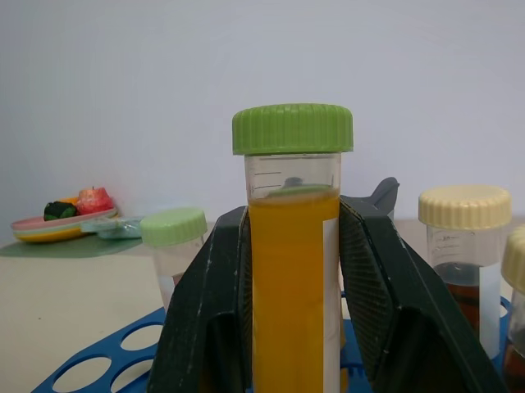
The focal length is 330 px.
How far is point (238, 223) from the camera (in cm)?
8.3
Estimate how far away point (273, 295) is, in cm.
8.6
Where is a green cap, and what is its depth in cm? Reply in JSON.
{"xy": [287, 127], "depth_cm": 7.7}
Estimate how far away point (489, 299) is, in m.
0.146
